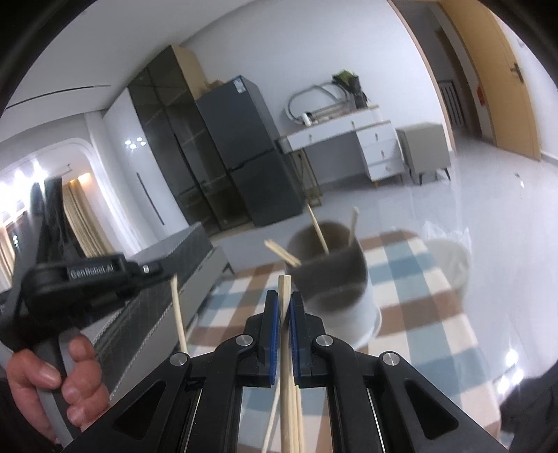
* **measured depth of point 265,212 (feet):** 6.6
* **point 431,202 → point 277,118 length (feet):** 5.6
* **closer: point 376,174 or point 175,197:** point 376,174
